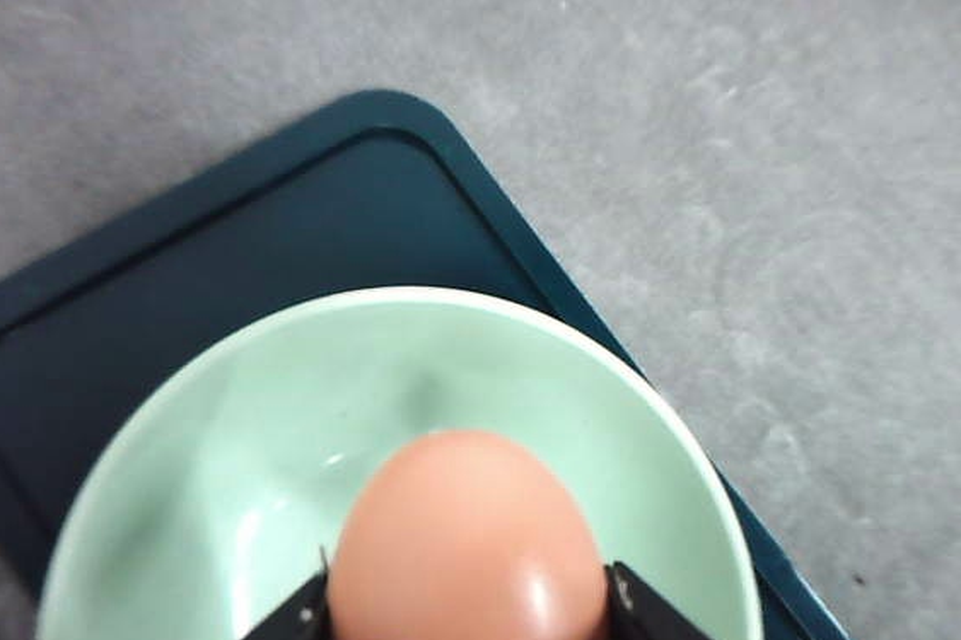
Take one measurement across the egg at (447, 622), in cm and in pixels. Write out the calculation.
Actual span ≈ 3.8 cm
Endpoints: (331, 622), (606, 622)
Span in the image = 606 - 331 = 275 px
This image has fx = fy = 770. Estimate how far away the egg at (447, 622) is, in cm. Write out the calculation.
Depth = focal length × actual span / span in the image = 770 × 3.8 / 275 = 10.6 cm
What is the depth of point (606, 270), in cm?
24.1
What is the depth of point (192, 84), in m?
0.236
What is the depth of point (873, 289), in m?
0.255
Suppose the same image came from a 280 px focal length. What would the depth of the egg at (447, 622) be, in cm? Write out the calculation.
Depth = focal length × actual span / span in the image = 280 × 3.8 / 275 = 3.9 cm
